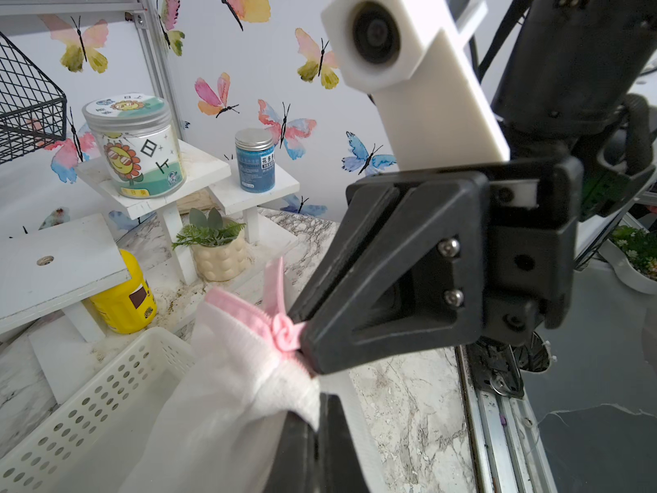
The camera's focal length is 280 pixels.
In the frame, are the gripper jaws left or right of the perforated white basket @ column 104, row 422? -> Right
in this photo, which way does the small potted plant @ column 213, row 235 have to slide to end up at the perforated white basket @ column 104, row 422: right or left? -> Left
Is moving left what the yellow bottle @ column 125, row 305 must do to come in line with the stationary gripper? -> No
Compared to the yellow bottle @ column 125, row 305, which way vertically is the perforated white basket @ column 104, row 422 in the image, down or up? -> Down
Moving the small potted plant @ column 213, row 235 toward the perforated white basket @ column 104, row 422: up or down, as seen in the picture? -> Down
